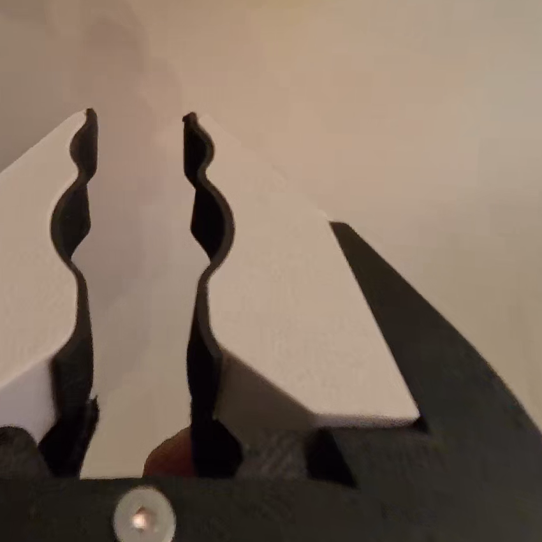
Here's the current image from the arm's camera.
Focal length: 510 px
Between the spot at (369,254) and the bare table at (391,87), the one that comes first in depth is the spot at (369,254).
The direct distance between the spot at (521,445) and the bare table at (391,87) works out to 28.2 cm.
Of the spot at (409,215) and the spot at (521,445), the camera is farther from the spot at (409,215).
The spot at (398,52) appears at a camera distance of 32.7 cm.
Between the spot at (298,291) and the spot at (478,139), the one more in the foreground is the spot at (298,291).
